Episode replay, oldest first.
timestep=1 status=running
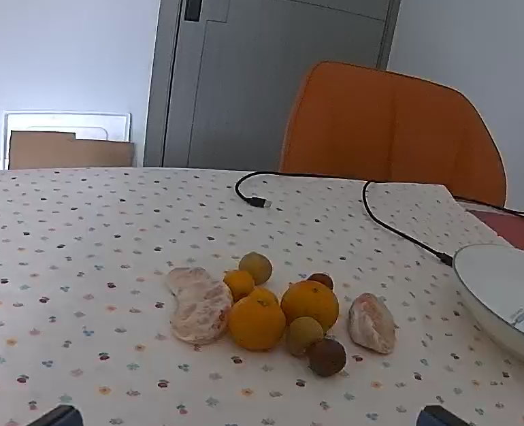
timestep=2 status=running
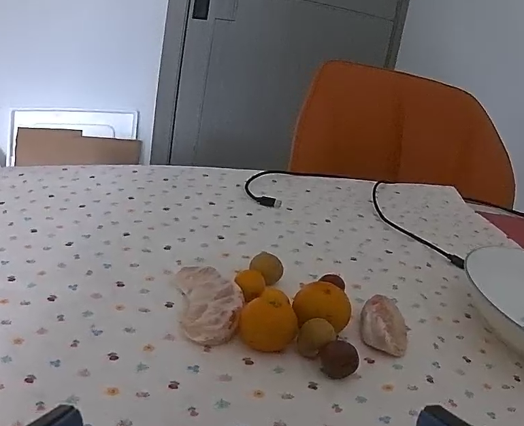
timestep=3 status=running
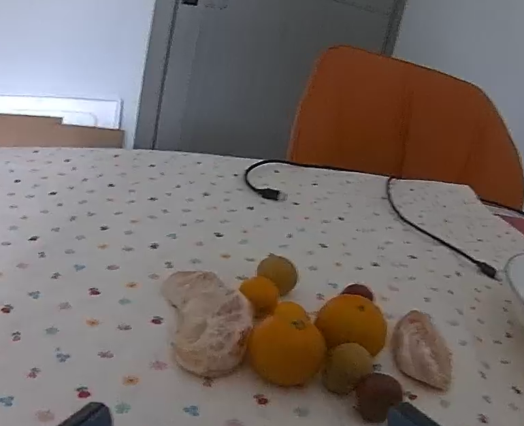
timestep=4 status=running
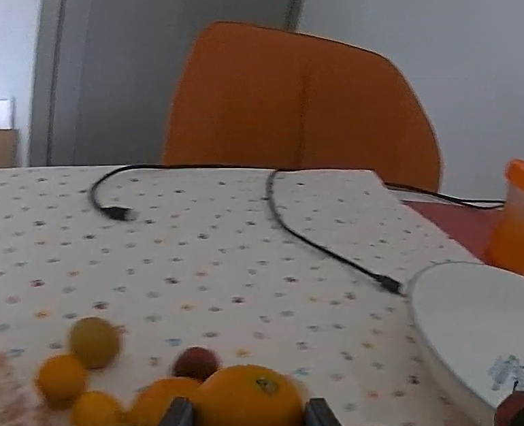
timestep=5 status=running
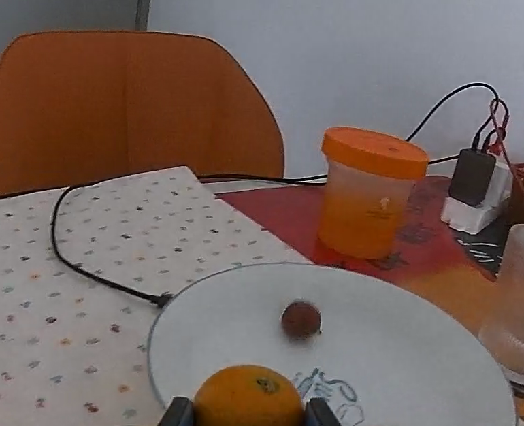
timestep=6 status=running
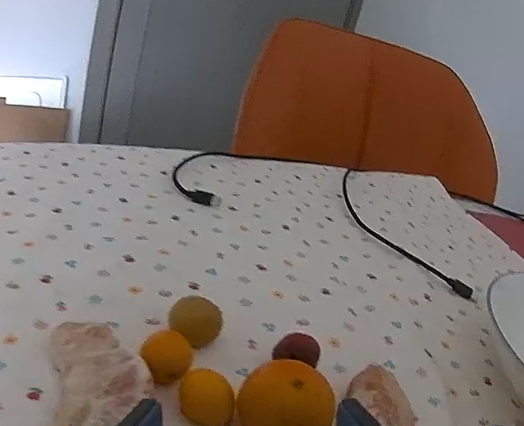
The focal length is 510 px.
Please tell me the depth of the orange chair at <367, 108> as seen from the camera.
78.1 cm
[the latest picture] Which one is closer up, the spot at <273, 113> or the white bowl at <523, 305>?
the white bowl at <523, 305>
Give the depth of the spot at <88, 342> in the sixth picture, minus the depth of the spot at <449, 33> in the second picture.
-131.7 cm
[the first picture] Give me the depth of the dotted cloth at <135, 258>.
42.1 cm
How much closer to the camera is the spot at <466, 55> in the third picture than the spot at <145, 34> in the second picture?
22.9 cm
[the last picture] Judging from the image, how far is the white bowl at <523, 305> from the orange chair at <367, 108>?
50.2 cm
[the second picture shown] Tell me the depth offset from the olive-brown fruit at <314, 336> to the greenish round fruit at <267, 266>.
8.3 cm
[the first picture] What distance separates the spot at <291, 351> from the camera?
33.2 cm
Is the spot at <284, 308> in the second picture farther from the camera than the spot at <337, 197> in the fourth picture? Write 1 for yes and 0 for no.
0
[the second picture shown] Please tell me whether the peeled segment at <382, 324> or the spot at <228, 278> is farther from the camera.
the spot at <228, 278>
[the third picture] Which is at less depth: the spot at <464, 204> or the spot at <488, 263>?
the spot at <488, 263>
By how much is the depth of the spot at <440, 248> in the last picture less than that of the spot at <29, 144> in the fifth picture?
14.2 cm
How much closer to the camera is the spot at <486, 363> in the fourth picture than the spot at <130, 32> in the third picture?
124.4 cm
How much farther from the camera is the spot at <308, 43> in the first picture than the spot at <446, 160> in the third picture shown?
91.4 cm
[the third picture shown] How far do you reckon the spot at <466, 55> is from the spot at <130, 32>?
104.9 cm
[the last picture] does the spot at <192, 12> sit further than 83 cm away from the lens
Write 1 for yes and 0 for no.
1
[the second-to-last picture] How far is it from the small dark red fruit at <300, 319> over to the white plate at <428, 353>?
8.5 cm
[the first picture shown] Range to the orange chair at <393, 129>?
93.7 cm
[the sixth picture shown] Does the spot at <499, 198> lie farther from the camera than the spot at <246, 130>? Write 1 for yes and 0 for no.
1
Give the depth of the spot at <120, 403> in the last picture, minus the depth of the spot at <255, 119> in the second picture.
-165.0 cm
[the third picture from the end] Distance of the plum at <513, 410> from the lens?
15.6 cm
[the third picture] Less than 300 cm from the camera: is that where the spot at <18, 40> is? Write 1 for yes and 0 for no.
1
